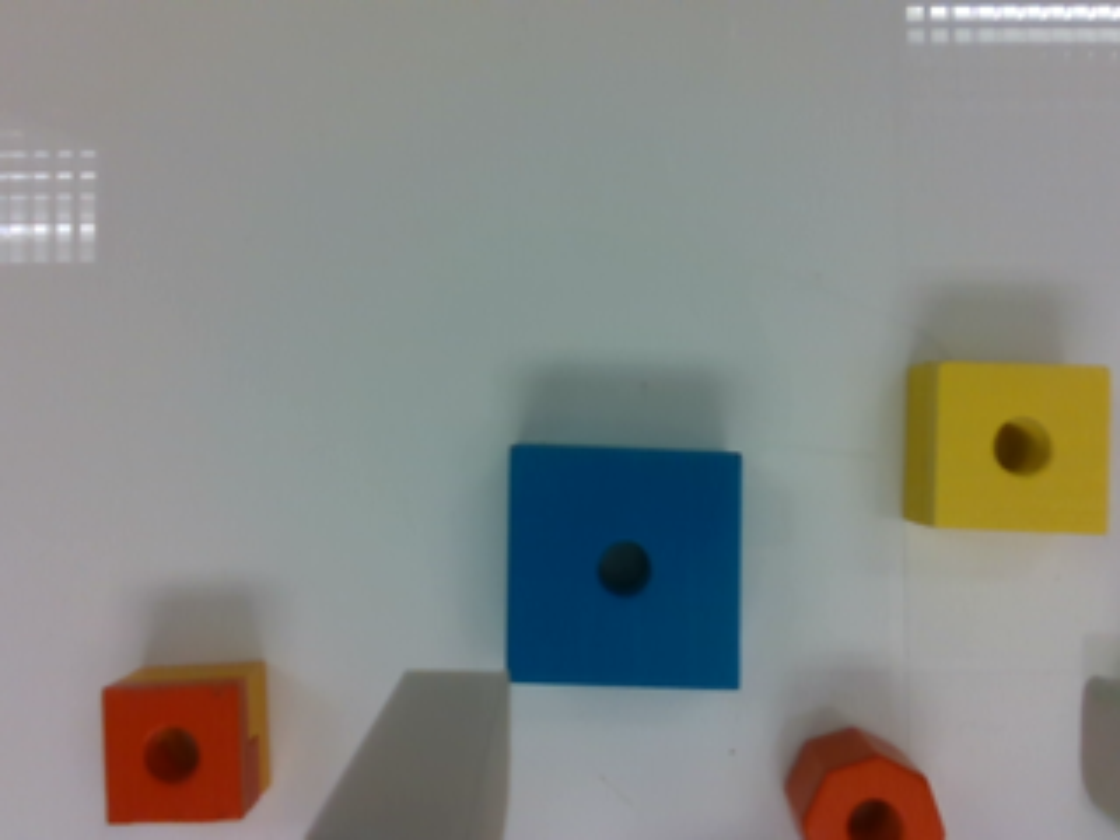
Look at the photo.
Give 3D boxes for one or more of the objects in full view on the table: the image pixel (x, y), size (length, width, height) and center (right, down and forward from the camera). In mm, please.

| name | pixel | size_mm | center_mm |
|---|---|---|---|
| yellow block | [988, 446] | [54, 48, 29] | [135, 8, 330] |
| orange cube block | [183, 743] | [42, 42, 30] | [-111, 96, 329] |
| blue block | [624, 565] | [70, 68, 29] | [19, 43, 330] |
| yellow block | [253, 673] | [54, 28, 16] | [-103, 87, 336] |

